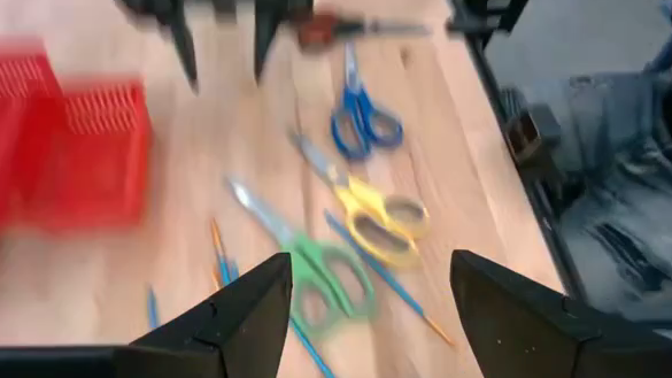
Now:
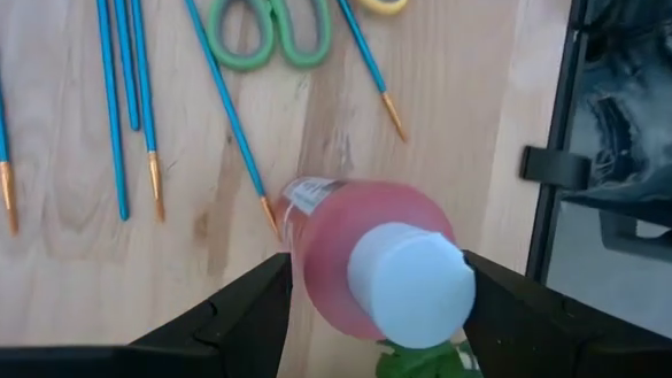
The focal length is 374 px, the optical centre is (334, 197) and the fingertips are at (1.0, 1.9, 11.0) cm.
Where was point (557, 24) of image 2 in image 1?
[528, 222]
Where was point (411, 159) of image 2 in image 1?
[462, 360]
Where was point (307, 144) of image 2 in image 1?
[382, 375]
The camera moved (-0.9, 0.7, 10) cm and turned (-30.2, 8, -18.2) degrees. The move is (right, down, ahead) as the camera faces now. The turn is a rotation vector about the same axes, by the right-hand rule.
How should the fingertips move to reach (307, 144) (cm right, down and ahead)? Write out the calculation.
In image 1: (382, 375)
Lens distortion: small, but the point shifts too little to triangulate reliably
Depth by eye ≈ 23.7 cm
Right of the camera = (x - centre x) · depth / focal length = (307 - 334) · 23.7 / 374 = -1.7 cm
Down from the camera = (y - centre y) · depth / focal length = (144 - 197) · 23.7 / 374 = -3.4 cm
From the fingertips = (right, down, depth) - fingertips = (-1.7, -3.4, 23.7) - (1.0, 1.9, 11.0) = (-2.7, -5.3, 12.7) cm
Would closing now pinch that exact spot? no
